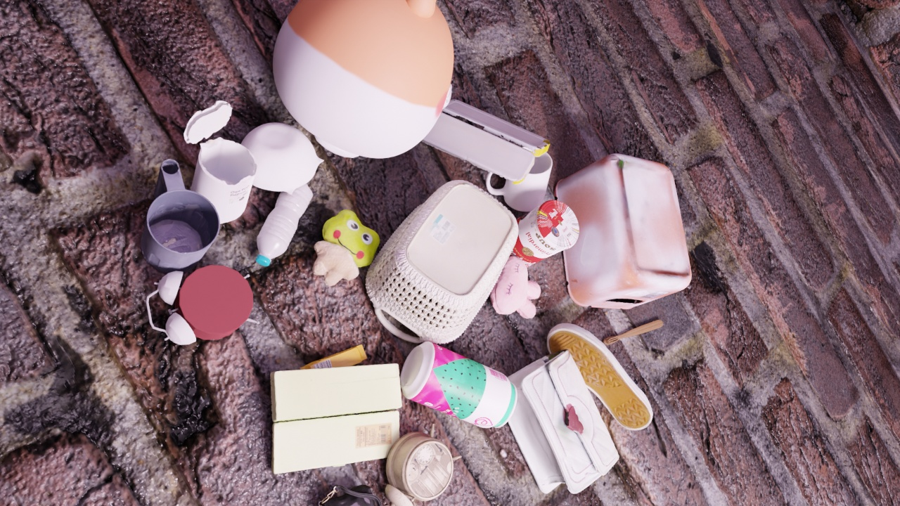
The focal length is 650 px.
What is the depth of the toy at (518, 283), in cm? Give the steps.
Opposite edges: (512, 255), (512, 313)
Real size ≈ 10.0 cm
Size in the image = 313 − 255 = 58 px
Distance = focal length × real size / size in the image = 650 × 10.0 / 58 = 112.1 cm
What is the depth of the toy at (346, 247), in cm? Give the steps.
Opposite edges: (362, 223), (314, 275)
Real size ≈ 10.6 cm
Size in the image = √((362 − 314)² + (275 − 223)²) = 71 px
Distance = focal length × real size / size in the image = 650 × 10.6 / 71 = 97.0 cm
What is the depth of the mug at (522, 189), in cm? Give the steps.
Opposite edges: (486, 188), (553, 165)
Real size ≈ 12.5 cm
Size in the image = √((553 − 486)² + (188 − 165)²) = 71 px
Distance = focal length × real size / size in the image = 650 × 12.5 / 71 = 114.4 cm
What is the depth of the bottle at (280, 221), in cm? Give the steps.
Opposite edges: (303, 185), (263, 266)
Real size ≈ 13.1 cm
Size in the image = √((303 − 263)² + (266 − 185)²) = 90 px
Distance = focal length × real size / size in the image = 650 × 13.1 / 90 = 94.6 cm
